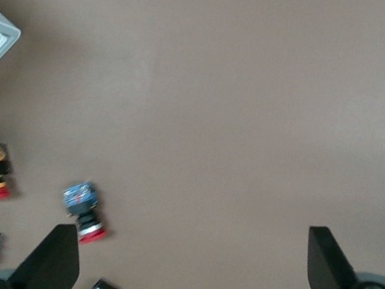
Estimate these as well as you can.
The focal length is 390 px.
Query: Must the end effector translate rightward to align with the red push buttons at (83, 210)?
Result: No
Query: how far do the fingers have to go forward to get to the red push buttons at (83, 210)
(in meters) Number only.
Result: 0.345
